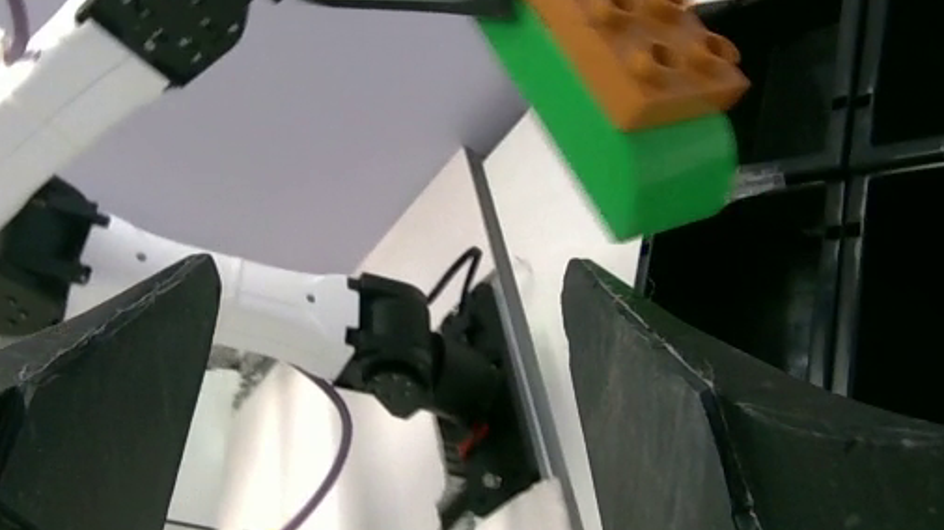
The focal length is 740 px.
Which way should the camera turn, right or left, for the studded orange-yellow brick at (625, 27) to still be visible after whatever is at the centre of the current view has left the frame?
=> right
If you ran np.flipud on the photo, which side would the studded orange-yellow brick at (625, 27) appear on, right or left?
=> right
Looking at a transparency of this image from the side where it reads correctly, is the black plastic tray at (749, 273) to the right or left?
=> right
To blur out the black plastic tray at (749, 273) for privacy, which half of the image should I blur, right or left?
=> right
